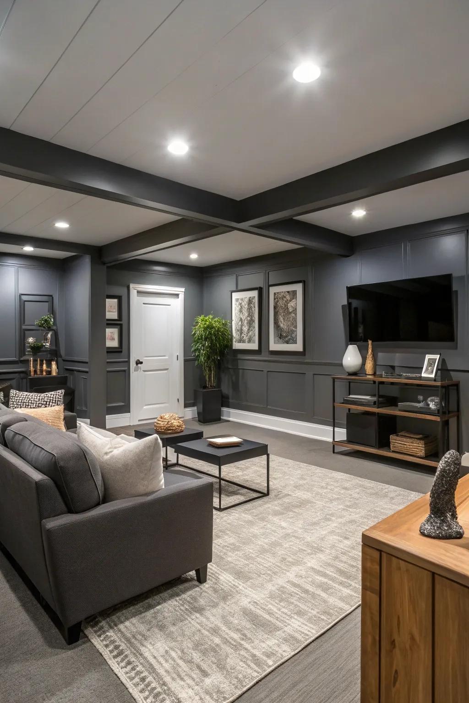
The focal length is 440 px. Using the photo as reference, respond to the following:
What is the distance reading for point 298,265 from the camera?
6.02 metres

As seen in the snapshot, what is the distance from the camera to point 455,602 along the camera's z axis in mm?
1038

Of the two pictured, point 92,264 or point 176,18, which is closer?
point 176,18

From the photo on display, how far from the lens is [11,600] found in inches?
86.1

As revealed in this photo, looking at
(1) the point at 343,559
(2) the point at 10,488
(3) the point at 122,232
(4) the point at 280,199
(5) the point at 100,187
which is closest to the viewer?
(2) the point at 10,488

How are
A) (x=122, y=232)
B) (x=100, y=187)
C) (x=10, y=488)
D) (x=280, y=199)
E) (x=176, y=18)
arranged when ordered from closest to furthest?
1. (x=176, y=18)
2. (x=10, y=488)
3. (x=100, y=187)
4. (x=280, y=199)
5. (x=122, y=232)

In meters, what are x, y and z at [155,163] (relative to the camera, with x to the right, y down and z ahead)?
(-0.56, -1.33, 3.12)

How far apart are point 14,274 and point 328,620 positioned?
237 inches

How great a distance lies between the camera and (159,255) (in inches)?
249

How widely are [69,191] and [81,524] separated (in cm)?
255

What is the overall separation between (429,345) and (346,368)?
0.93 meters

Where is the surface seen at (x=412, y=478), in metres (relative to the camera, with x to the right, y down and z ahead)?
(1.66, 1.19, 4.14)

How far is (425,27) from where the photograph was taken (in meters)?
1.77

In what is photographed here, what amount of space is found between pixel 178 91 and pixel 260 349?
467 cm

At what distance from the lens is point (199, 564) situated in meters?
2.30

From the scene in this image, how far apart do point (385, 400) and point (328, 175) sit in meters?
2.51

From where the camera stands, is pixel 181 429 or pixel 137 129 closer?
pixel 137 129

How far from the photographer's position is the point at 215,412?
702cm

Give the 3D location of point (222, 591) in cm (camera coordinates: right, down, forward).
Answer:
(-6, 122, 226)

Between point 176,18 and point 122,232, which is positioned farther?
point 122,232

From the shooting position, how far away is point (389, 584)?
115cm

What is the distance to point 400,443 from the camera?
448 cm

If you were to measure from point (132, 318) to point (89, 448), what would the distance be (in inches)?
179
